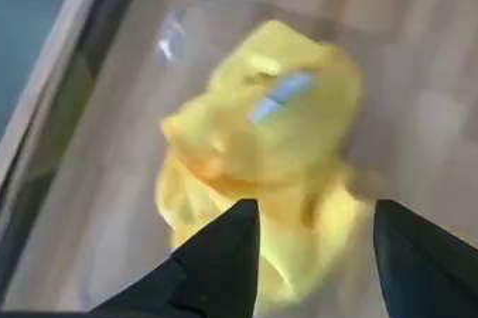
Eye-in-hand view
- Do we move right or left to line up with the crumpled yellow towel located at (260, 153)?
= left
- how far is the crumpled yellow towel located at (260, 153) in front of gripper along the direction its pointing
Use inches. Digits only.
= 4.3
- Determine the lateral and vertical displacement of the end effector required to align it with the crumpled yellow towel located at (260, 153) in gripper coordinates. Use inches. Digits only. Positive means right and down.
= -0.8, 0.9
